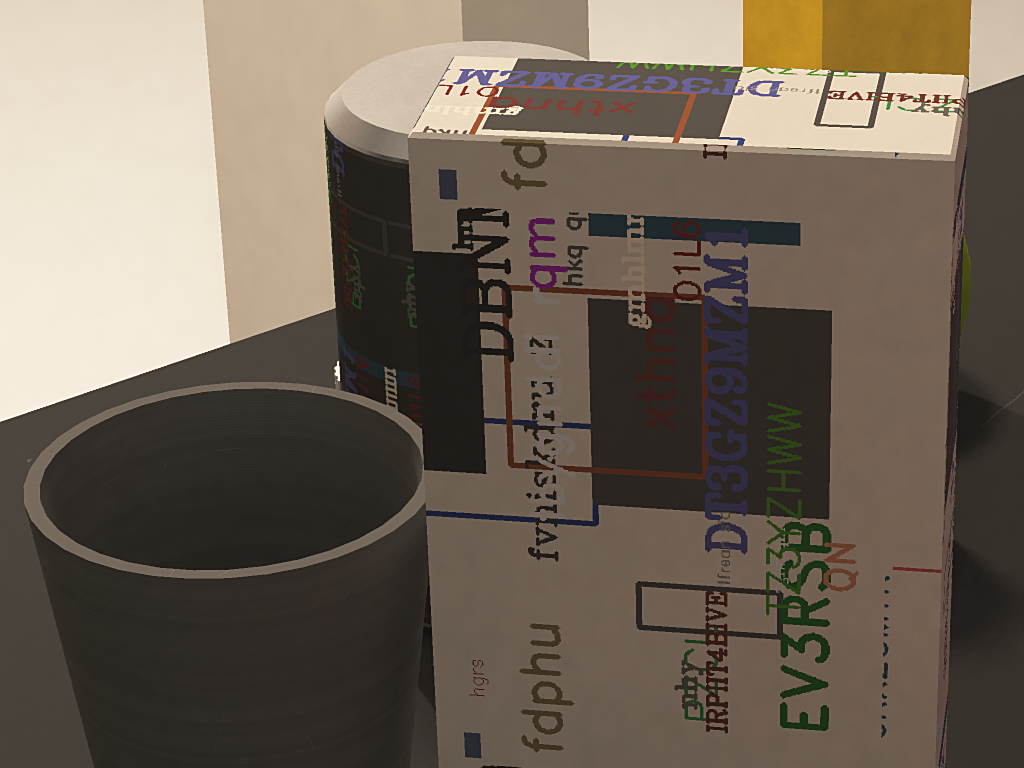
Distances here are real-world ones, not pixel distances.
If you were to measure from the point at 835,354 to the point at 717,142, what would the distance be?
0.138 feet

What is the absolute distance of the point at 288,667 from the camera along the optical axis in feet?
1.915

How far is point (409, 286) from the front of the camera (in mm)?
686

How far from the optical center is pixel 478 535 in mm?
570

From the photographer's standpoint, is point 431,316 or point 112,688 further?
point 112,688

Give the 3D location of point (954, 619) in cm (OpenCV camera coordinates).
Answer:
(10.0, 5.3, 72.7)

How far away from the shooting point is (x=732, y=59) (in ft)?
11.130

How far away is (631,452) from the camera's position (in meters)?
0.556

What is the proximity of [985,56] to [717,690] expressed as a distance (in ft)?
9.409

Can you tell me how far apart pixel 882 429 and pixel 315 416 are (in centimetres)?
13.6

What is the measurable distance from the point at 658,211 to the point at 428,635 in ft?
0.709

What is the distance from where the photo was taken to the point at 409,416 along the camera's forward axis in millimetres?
701

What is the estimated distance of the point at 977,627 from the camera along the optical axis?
724mm

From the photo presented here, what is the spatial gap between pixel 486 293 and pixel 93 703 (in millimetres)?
119

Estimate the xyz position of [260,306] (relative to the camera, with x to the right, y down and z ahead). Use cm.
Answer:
(-21.2, -6.5, 270.7)

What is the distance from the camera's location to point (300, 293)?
8.678 ft

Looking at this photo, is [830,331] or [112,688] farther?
[112,688]

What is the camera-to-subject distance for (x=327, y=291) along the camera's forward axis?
2608mm

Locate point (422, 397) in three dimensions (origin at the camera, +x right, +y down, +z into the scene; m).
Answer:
(-0.016, 0.002, 0.559)
